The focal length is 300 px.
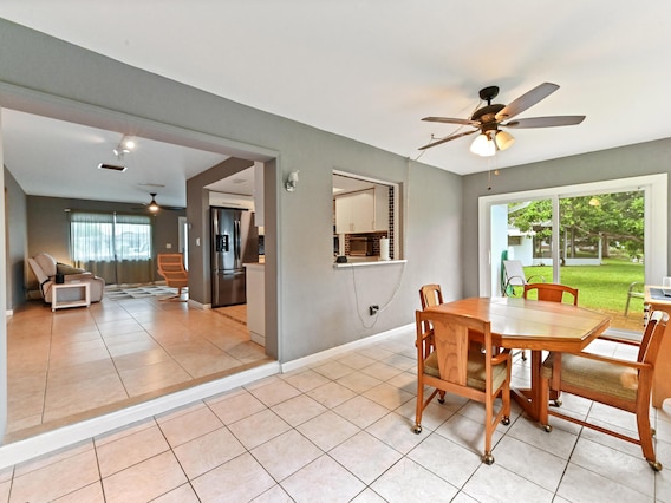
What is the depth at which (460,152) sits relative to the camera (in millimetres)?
4039

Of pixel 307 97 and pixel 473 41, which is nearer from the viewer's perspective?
pixel 473 41

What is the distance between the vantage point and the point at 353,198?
530 cm

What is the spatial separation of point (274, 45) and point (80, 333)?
452 centimetres

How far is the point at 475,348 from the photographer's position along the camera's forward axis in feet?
7.61

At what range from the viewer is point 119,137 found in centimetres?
352

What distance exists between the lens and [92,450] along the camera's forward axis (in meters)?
1.82

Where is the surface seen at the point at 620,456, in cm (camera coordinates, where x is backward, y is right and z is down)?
(-173, 166, 119)

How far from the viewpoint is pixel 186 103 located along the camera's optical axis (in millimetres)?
2322

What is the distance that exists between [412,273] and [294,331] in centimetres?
212

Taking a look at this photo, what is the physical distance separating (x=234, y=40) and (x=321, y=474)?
260cm

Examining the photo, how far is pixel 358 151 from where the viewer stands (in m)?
3.63

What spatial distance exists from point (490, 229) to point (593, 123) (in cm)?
226

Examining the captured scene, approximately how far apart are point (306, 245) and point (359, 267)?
858 mm

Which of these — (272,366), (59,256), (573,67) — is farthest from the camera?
(59,256)

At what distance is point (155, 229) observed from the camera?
30.2 ft

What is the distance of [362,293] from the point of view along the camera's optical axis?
369cm

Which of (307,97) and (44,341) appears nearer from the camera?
(307,97)

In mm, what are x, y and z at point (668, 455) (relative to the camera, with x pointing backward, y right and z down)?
(-1749, 1956, 1198)

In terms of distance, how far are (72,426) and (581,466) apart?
3.07 metres

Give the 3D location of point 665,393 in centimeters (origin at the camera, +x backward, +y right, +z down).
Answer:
(-227, 252, 108)

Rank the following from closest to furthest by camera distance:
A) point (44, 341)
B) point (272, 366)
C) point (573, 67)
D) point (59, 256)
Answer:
point (573, 67)
point (272, 366)
point (44, 341)
point (59, 256)

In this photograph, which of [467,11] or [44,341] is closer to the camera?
[467,11]
